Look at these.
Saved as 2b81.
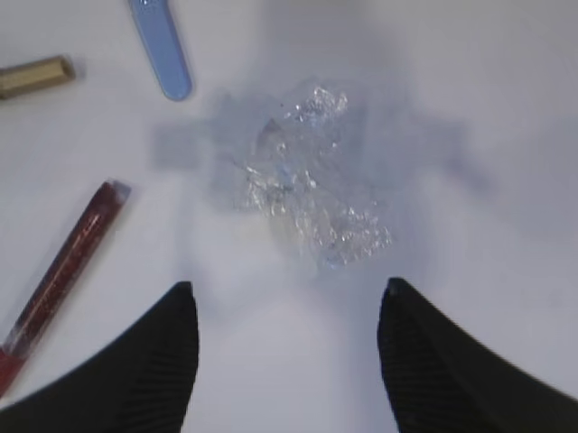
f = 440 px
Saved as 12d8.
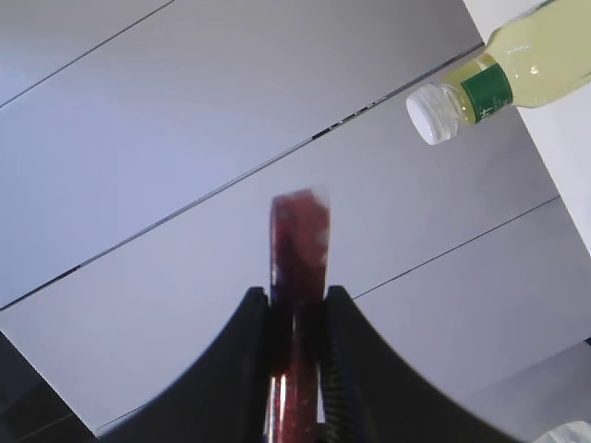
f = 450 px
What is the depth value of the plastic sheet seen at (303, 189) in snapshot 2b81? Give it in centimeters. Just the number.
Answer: 23.4
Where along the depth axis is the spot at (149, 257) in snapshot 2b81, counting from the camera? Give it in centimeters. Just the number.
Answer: 23.6
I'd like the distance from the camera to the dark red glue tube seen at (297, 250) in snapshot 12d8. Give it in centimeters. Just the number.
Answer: 9.3
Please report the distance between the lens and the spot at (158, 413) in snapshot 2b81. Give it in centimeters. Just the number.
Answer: 8.7
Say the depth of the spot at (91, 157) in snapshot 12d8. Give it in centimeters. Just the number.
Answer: 104.9
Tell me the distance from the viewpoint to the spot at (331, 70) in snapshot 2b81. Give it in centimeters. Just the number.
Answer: 23.0
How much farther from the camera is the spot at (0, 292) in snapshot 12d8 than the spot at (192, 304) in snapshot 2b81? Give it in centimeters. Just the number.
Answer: 99.4
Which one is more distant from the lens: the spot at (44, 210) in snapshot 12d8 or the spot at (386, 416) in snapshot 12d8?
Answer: spot at (44, 210) in snapshot 12d8
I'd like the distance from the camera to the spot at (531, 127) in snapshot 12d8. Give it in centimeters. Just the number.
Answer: 62.0
